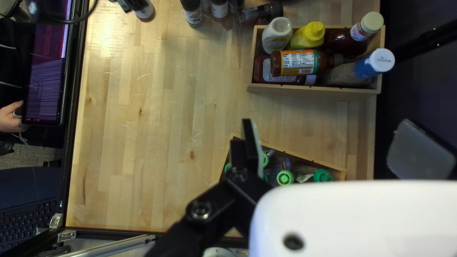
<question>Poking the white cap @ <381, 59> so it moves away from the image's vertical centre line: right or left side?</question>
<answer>left</answer>
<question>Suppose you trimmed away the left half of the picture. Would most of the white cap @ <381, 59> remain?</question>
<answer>yes</answer>
